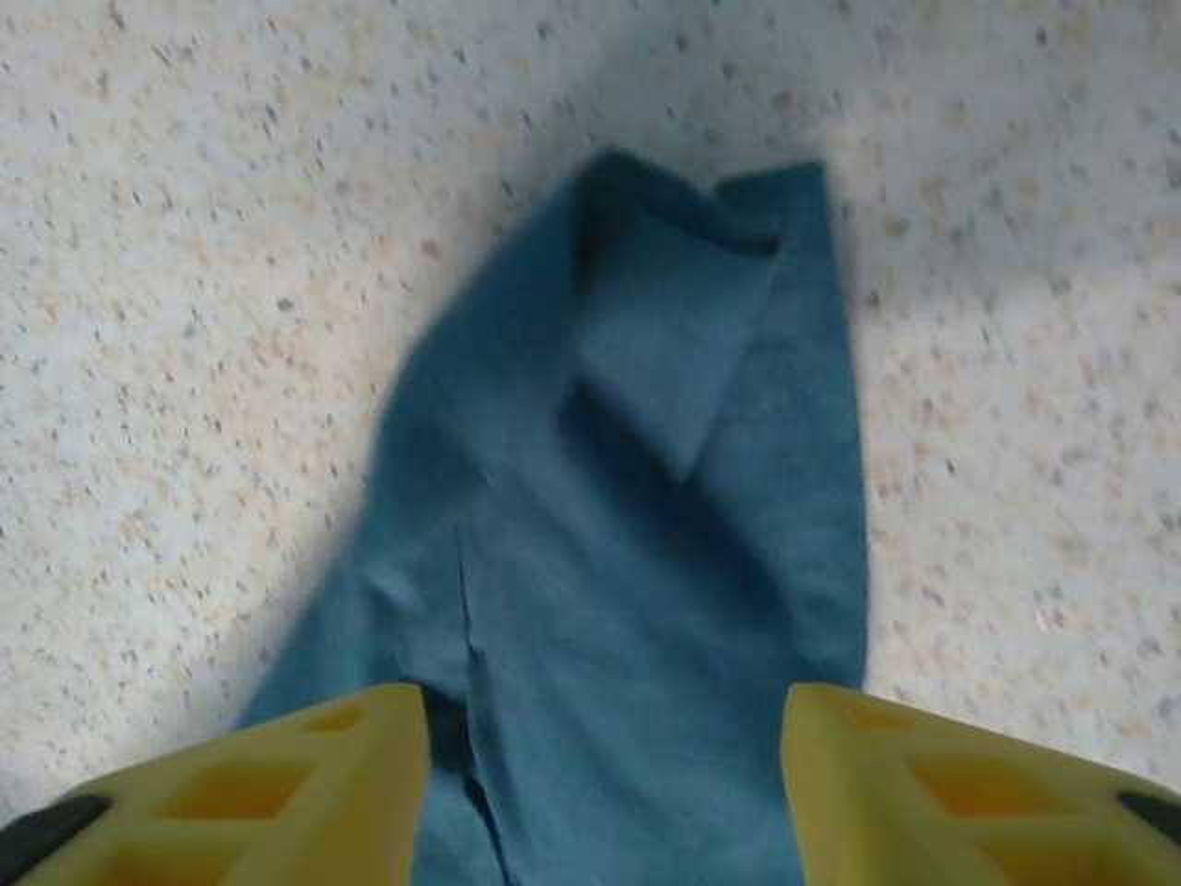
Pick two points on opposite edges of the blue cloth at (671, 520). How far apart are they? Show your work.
Physical size ≈ 11.1 cm
Endpoints: (360, 520), (862, 520)
Apparent size = 862 − 360 = 502 px
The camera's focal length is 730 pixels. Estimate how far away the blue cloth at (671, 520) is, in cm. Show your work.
Distance from the camera = focal length × physical size ÷ apparent size = 730 × 11.1 ÷ 502 = 16.1 cm
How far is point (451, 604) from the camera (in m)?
0.167
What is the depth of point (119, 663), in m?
0.208
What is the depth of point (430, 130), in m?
0.146
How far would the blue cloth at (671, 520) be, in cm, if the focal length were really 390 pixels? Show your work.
Distance from the camera = focal length × physical size ÷ apparent size = 390 × 11.1 ÷ 502 = 8.6 cm
